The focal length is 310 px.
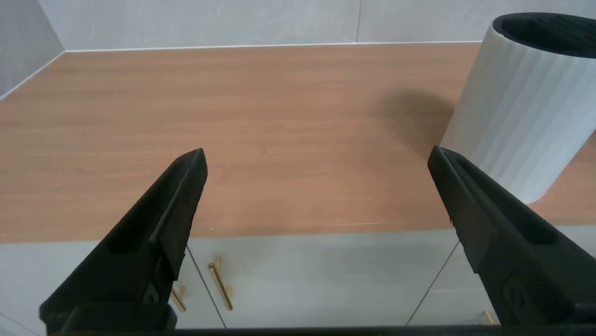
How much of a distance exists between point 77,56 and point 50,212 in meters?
0.558

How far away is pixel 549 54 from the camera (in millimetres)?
289

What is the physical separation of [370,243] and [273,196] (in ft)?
0.492

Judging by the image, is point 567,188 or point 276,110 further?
point 276,110

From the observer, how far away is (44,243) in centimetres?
37.2

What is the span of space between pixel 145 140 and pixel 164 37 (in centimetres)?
40.7

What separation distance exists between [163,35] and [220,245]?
63.9 cm

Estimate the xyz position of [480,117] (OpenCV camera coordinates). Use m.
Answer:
(0.225, -0.067, 0.371)

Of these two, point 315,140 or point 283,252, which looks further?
point 315,140

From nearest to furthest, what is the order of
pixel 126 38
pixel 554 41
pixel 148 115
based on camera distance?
pixel 554 41
pixel 148 115
pixel 126 38

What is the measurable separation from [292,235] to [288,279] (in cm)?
14.4

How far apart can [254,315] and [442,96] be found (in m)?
0.595

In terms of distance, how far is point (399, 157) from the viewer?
0.481 meters

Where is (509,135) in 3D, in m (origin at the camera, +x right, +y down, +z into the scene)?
(0.247, -0.041, 0.349)

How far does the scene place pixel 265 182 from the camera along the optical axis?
17.34 inches

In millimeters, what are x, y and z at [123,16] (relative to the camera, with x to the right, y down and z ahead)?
(-431, -383, 739)

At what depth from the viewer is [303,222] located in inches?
15.33

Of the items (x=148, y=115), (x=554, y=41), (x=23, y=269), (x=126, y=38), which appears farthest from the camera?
(x=126, y=38)

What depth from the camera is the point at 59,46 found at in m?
0.770

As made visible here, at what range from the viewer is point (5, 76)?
626 mm

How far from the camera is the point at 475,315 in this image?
2.405 feet

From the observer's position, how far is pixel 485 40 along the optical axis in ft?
1.153
